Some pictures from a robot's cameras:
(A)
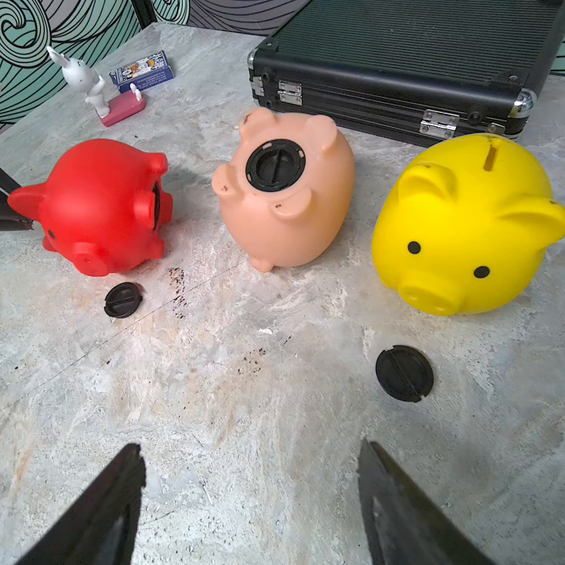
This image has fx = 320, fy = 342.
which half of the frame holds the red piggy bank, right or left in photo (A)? left
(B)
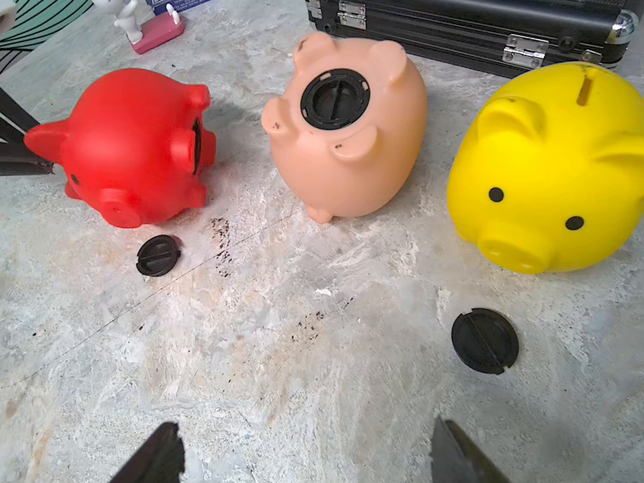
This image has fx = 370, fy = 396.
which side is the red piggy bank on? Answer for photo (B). left
